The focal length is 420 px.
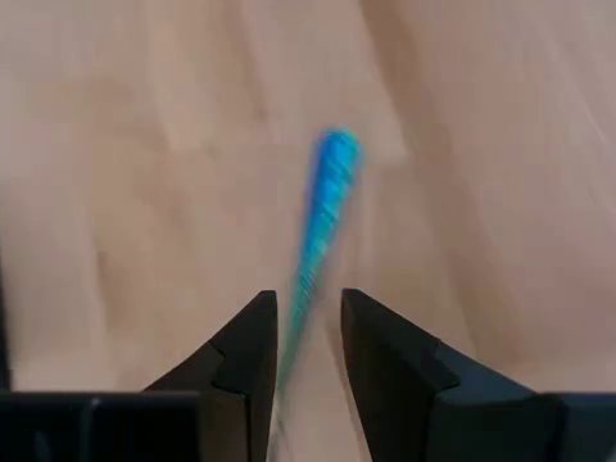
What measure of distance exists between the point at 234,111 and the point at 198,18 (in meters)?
0.05

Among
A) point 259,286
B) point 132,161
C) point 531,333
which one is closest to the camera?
point 531,333

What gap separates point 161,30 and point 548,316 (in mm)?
189

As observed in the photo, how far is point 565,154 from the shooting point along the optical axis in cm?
13.9

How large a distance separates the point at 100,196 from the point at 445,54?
5.95 inches

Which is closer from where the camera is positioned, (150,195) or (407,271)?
(407,271)

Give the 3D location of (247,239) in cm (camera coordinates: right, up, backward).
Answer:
(-2.4, -0.3, -15.9)

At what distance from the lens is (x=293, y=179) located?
15.8 centimetres

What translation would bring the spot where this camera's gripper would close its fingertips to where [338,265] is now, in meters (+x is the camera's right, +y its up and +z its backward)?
(0.009, 0.007, -0.040)

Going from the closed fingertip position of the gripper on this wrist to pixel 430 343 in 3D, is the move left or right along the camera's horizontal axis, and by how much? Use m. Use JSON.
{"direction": "right", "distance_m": 0.020}

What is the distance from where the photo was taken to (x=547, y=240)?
0.448 feet

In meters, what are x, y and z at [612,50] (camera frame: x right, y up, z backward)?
(0.097, 0.058, -0.140)

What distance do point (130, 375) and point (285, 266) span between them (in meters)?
0.08

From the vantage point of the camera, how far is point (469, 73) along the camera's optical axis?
14.9 centimetres

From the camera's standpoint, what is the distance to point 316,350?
0.483 feet

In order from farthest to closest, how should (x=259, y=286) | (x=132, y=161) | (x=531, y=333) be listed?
(x=132, y=161), (x=259, y=286), (x=531, y=333)

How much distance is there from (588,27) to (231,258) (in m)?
0.14

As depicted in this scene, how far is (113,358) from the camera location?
0.17 meters

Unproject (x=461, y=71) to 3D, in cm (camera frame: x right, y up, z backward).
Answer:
(5.3, 5.6, -15.0)

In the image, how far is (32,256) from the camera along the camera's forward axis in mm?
181

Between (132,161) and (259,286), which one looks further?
(132,161)

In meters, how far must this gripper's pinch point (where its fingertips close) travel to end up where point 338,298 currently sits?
0.04

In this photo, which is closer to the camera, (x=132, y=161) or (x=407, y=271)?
(x=407, y=271)

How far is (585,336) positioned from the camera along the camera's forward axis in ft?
0.43

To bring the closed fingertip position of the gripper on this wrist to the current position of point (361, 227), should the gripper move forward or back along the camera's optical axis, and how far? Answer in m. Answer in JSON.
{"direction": "forward", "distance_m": 0.040}

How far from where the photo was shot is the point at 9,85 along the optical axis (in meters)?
0.20

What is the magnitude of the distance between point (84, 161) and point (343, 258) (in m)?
0.13
